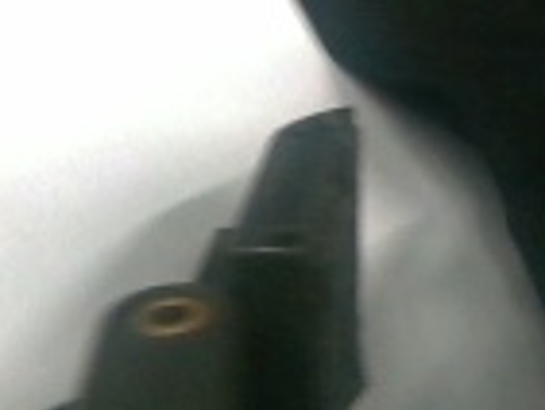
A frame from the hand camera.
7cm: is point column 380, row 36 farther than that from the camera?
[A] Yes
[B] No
A
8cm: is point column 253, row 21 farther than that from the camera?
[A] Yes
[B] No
A
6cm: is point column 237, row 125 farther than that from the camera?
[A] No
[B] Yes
B
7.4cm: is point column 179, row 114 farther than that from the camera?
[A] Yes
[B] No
A
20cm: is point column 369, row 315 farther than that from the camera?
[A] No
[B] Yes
A
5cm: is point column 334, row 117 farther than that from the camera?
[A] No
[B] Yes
B
